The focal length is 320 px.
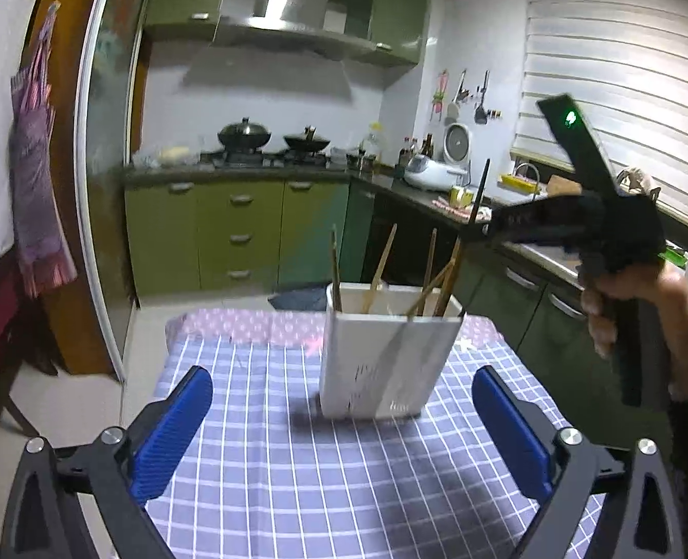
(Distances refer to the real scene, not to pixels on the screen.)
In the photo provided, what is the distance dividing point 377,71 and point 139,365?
2.524 meters

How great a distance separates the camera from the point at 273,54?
171.3 centimetres

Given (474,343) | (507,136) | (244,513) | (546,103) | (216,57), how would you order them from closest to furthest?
(546,103) → (244,513) → (474,343) → (507,136) → (216,57)

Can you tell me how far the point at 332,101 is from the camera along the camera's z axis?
2.056 m

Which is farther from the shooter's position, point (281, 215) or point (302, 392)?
point (281, 215)

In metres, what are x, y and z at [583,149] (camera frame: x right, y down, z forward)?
(0.152, -0.083, 0.145)

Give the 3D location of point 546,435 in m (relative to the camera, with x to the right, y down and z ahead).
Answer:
(0.057, 0.043, 0.067)

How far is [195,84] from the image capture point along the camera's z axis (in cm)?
159.7

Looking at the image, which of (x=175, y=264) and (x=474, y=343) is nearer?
(x=474, y=343)

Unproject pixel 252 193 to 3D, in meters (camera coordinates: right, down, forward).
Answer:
(-0.491, -0.464, 1.603)

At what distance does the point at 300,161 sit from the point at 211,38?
1053 millimetres

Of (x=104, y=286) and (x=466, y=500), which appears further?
(x=104, y=286)

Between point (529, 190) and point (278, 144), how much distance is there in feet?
5.349

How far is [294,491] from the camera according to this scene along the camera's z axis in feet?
0.876

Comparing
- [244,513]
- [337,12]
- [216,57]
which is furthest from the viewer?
[337,12]

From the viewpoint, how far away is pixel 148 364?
1.268 metres

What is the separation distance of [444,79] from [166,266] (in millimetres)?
2082

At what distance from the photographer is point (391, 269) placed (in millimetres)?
1550

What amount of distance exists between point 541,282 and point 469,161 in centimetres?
104.9

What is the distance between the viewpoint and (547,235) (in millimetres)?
167

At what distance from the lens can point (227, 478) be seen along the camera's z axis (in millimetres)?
266

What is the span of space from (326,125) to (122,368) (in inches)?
79.42

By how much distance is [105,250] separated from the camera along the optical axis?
1.079 meters
